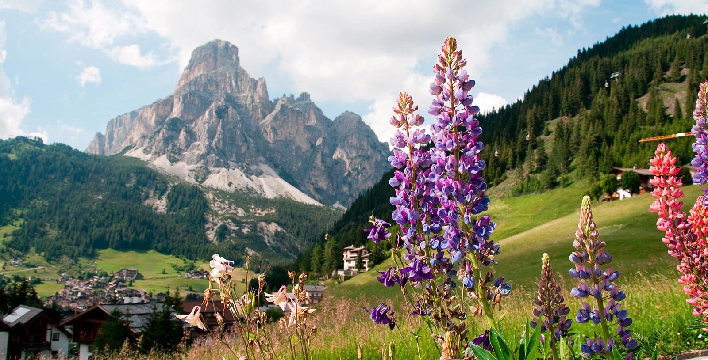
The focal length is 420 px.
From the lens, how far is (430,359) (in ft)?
15.6

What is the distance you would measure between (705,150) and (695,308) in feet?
5.45

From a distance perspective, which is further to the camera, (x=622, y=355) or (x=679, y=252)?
(x=679, y=252)

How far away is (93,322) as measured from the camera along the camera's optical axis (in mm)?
52656

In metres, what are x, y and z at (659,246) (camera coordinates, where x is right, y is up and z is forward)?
(21.98, -4.81, 30.44)

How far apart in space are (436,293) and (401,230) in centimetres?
58

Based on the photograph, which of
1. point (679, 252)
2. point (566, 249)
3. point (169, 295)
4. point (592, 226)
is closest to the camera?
point (592, 226)

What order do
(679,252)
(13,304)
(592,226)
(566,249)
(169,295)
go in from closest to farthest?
(592,226) → (679,252) → (169,295) → (566,249) → (13,304)

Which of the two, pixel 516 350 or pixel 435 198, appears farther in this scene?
pixel 435 198

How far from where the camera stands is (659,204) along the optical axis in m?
4.34

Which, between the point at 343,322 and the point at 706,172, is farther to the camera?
the point at 343,322

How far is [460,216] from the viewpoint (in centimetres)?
293

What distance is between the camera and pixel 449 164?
2.99m

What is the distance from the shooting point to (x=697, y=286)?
13.1ft

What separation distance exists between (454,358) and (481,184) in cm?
116

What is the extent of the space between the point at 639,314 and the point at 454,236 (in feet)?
19.0

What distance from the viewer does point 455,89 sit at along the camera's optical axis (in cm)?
320

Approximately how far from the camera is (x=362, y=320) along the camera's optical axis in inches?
396

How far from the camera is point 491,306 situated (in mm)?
3000

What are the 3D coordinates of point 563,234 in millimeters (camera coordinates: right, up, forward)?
(21029, -5463, 42406)

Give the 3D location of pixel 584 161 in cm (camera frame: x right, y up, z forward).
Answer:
(4195, 346, 7681)

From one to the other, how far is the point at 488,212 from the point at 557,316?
77.4 meters

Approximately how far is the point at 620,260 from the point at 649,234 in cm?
820
